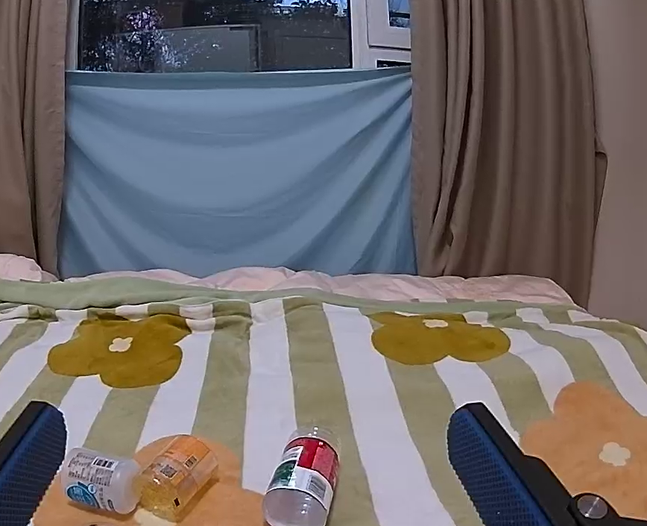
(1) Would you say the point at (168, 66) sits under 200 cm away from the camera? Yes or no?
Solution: yes
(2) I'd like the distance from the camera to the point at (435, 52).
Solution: I'd estimate 113.0 cm.
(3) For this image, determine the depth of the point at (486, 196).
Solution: I'd say 125.4 cm.
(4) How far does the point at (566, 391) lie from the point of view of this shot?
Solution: That's 59.4 cm.
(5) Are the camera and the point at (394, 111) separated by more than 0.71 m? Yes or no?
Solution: yes
